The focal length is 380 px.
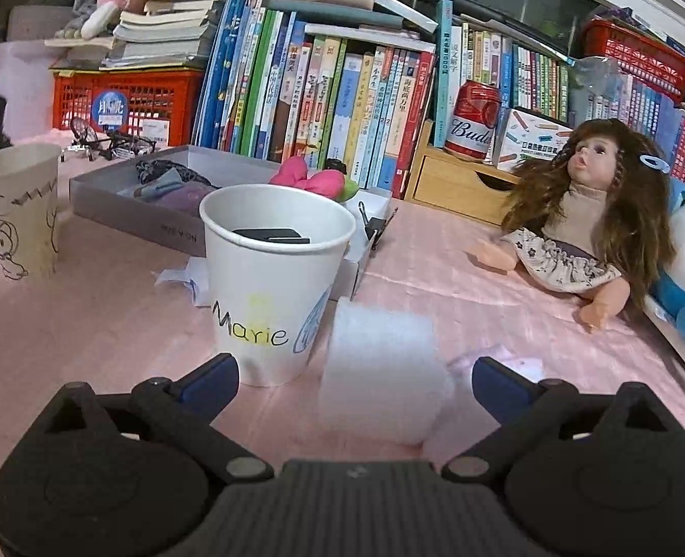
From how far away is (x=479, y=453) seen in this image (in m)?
0.06

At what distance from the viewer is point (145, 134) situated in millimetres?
572

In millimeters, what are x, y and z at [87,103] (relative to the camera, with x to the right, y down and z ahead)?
(-505, -336, 566)

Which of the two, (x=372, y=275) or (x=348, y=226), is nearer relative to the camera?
(x=348, y=226)

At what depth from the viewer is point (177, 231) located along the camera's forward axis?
288 millimetres

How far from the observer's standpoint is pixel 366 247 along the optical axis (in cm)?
32.1

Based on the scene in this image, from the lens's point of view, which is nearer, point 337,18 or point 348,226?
point 348,226

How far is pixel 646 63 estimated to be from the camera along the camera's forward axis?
1.336 ft

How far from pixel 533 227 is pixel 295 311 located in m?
0.36

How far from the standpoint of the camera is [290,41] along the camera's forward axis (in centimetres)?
51.2

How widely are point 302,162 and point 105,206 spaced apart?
0.19 m

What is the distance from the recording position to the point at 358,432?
18.3 centimetres

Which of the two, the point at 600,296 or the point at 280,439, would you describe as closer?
the point at 280,439

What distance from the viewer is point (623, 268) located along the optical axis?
0.32 m

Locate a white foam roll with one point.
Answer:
(383, 375)

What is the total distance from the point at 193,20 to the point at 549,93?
584mm

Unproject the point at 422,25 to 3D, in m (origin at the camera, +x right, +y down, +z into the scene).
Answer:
(0.116, -0.377, 0.471)

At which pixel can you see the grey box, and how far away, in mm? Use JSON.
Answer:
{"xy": [133, 211], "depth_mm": 293}

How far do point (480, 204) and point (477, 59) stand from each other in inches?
9.32

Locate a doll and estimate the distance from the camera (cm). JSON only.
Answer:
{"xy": [582, 211], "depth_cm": 36.8}
